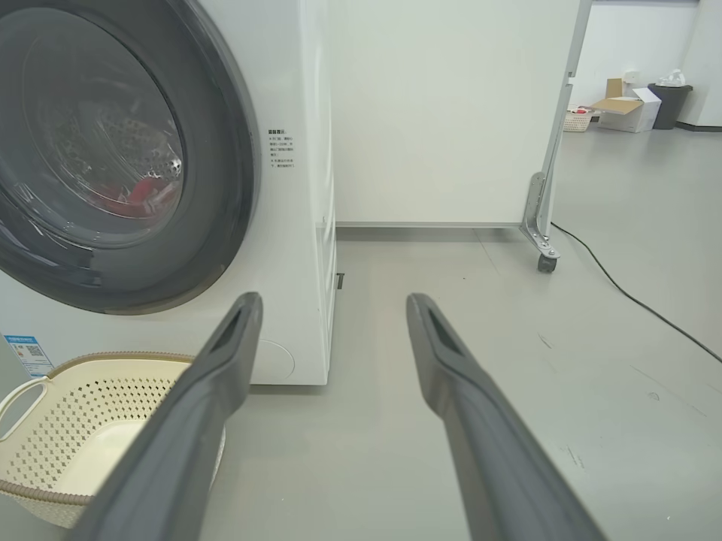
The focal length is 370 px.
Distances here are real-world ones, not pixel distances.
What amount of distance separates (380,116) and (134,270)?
71.2cm

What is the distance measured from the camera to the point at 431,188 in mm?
1054

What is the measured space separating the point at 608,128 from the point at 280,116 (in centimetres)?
288.4

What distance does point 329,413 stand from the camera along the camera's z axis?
0.612 meters

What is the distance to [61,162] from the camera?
18.63 inches

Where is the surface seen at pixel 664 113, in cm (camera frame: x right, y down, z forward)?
(193.5, -100.8, 250.9)

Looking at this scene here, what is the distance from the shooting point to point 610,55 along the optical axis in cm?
251.3

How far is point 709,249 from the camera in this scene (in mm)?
1141

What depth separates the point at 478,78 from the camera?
35.02 inches

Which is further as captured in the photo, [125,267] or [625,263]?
[625,263]

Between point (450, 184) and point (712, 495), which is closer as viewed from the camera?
point (712, 495)

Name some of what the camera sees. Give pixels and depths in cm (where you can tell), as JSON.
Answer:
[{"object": "thin black cable", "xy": [667, 321]}, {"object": "white partition panel", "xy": [439, 113], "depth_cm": 93.5}, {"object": "dark bin", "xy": [669, 102], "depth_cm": 247.2}, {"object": "cardboard box", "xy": [620, 105], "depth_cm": 248.1}, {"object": "small black caster", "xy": [545, 264], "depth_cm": 101.6}, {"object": "metal leg", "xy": [538, 204], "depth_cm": 107.6}]

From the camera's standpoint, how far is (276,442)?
558 millimetres

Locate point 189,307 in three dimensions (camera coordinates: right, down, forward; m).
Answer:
(-0.252, 0.055, 0.524)

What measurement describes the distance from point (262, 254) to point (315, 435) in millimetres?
300

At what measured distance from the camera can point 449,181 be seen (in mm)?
1043

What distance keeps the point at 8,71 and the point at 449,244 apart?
1045mm

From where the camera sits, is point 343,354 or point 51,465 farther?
point 343,354
